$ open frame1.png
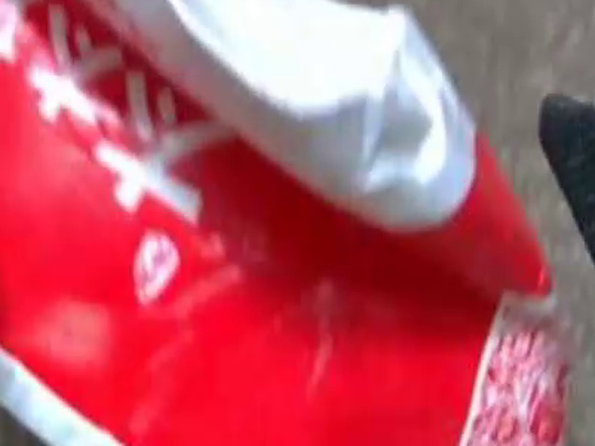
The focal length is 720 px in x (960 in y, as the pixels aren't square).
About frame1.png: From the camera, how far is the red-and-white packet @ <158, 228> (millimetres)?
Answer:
139
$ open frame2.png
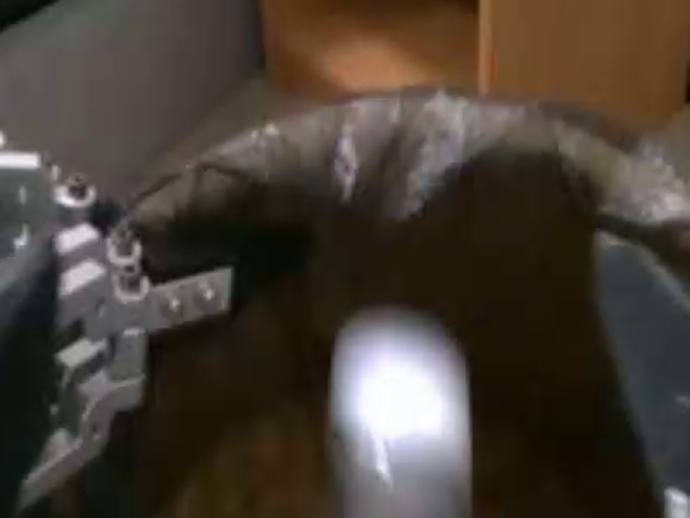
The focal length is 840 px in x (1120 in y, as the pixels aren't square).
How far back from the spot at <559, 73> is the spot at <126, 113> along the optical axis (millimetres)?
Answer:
138
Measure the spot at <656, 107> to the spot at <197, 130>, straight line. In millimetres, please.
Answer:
533
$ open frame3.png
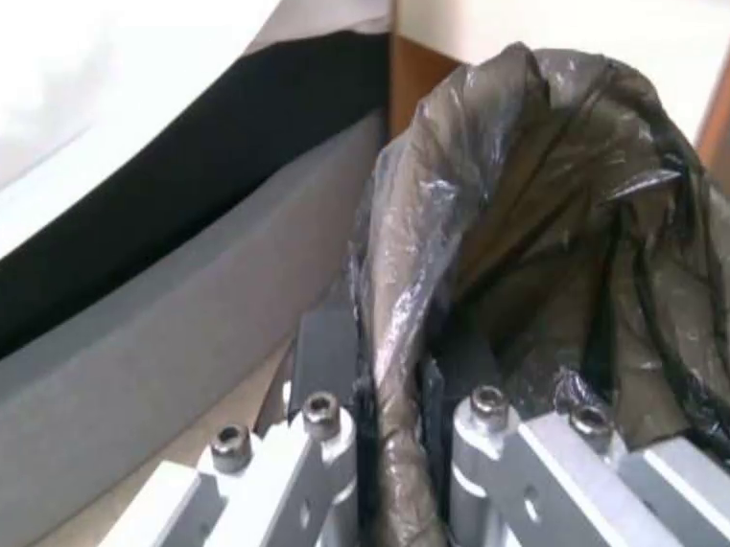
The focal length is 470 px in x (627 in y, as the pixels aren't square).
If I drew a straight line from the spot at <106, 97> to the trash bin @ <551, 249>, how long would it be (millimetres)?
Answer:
339
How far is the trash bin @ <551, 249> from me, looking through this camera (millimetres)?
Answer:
168
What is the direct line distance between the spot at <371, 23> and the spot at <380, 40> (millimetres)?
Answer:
32
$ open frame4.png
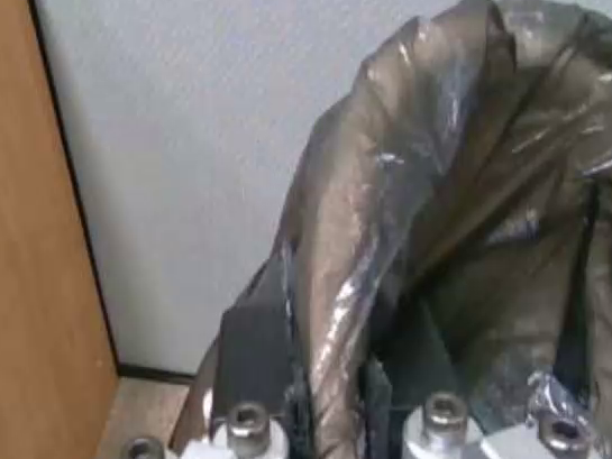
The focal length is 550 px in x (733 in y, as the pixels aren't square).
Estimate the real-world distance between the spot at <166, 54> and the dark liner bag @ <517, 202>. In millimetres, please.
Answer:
380
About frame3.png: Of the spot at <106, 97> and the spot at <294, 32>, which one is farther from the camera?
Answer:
spot at <294, 32>
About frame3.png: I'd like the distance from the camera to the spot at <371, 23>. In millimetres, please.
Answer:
600
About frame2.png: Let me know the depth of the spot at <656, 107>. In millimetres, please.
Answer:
968
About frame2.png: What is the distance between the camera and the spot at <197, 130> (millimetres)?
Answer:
1054
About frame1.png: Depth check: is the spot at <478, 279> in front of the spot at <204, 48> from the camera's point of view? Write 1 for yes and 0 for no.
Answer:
0
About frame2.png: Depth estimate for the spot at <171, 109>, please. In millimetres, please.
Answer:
1018
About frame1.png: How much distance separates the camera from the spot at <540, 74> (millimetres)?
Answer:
201
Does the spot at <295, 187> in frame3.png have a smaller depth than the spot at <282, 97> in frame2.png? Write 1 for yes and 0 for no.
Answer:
1
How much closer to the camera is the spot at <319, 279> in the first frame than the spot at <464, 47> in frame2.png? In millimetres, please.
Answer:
870
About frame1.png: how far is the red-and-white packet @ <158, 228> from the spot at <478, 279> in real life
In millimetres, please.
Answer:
58
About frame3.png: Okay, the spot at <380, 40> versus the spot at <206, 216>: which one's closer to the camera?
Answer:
spot at <206, 216>
